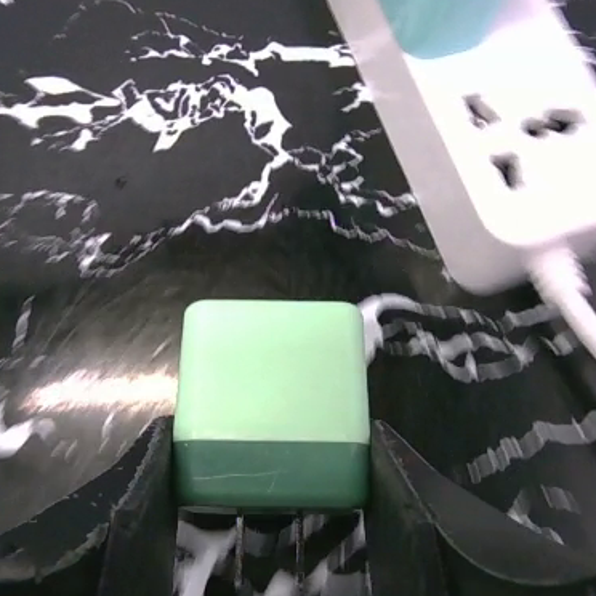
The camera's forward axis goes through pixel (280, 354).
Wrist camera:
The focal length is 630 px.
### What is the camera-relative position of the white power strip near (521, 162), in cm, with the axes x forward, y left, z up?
(16.5, -6.4, 5.1)

